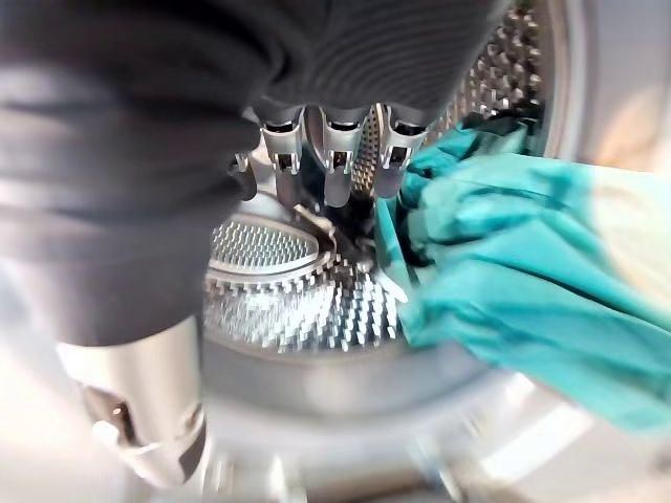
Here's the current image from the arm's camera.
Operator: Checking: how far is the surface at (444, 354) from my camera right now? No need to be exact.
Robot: about 24cm
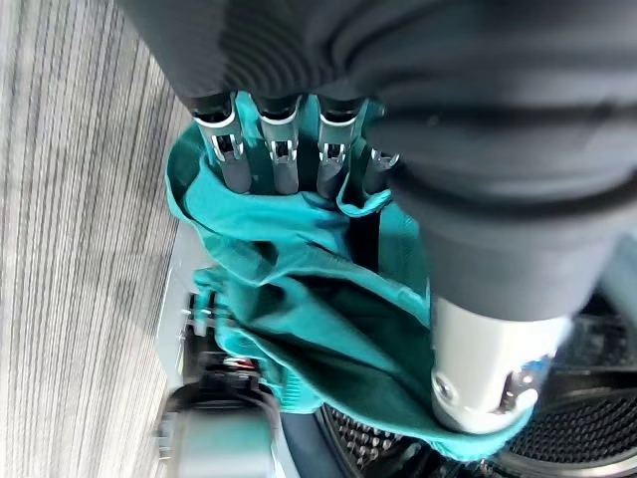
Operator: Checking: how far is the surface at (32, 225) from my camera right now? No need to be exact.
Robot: about 37cm
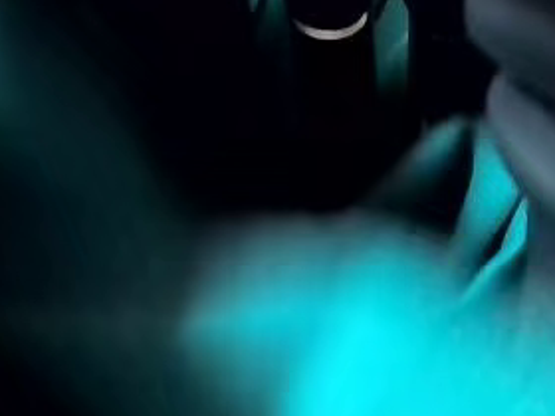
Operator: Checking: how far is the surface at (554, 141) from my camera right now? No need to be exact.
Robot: about 6cm
